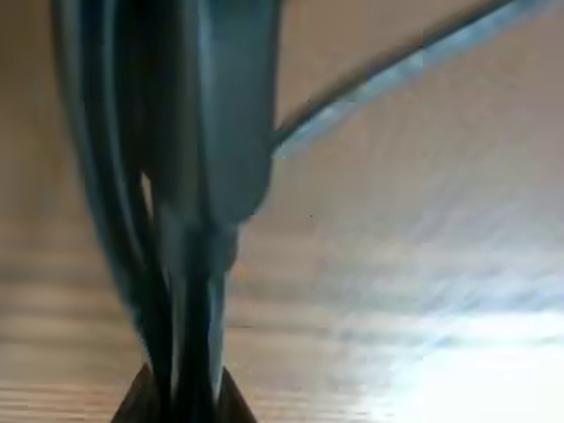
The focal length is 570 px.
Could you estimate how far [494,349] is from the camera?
6.51 inches

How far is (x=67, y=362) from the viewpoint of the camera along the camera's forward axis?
158 millimetres

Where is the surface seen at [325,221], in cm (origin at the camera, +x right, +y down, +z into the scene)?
(1.0, 0.2, 15.2)

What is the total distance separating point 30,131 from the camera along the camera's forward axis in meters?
0.14

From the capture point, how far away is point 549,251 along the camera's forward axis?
0.522 ft

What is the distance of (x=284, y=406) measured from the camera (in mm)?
166

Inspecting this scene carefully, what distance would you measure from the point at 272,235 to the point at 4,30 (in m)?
0.09

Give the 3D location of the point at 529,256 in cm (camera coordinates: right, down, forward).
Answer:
(6.3, 1.1, 15.9)

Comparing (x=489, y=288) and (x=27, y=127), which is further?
(x=489, y=288)

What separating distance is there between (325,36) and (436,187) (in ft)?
0.16

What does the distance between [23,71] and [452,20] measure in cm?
10.5

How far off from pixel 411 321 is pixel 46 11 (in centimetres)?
12.4

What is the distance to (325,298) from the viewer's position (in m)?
0.16

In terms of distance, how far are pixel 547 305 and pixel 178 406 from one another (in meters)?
0.12

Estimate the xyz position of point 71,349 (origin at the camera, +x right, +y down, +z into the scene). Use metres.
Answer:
(-0.060, 0.040, 0.157)

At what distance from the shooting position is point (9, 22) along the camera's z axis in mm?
132

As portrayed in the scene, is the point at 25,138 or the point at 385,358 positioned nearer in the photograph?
the point at 25,138

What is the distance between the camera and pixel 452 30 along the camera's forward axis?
14.2 centimetres

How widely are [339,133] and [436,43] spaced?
1.21 inches

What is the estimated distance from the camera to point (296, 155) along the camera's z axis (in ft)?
0.48

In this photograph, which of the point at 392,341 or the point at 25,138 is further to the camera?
the point at 392,341
